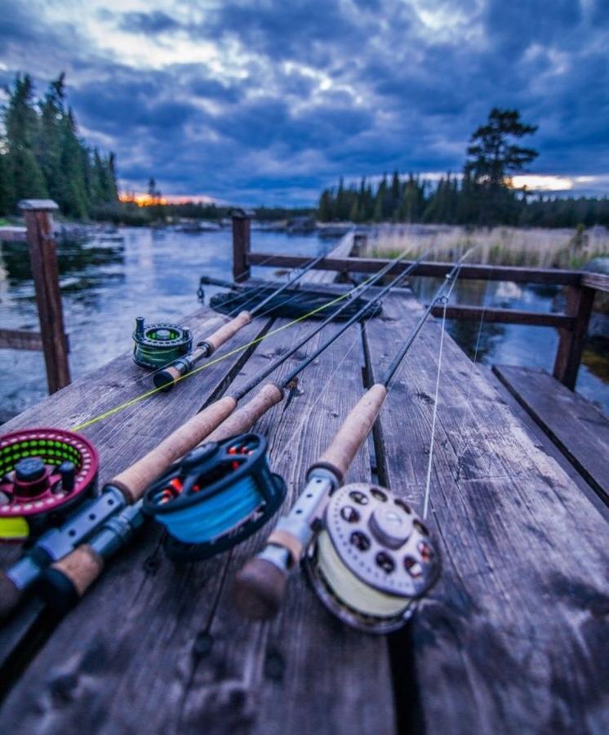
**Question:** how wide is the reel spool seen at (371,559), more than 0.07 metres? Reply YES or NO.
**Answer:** YES

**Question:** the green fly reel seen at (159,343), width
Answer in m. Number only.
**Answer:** 0.089

